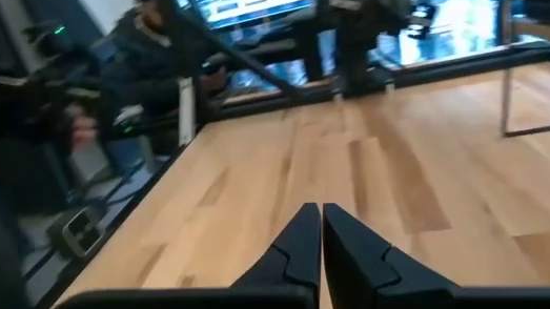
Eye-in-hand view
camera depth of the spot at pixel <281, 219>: 0.38 m
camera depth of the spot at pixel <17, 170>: 2.57 m
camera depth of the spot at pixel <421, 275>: 0.06 m
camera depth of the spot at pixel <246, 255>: 0.34 m
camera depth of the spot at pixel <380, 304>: 0.06 m
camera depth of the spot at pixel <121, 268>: 0.36 m
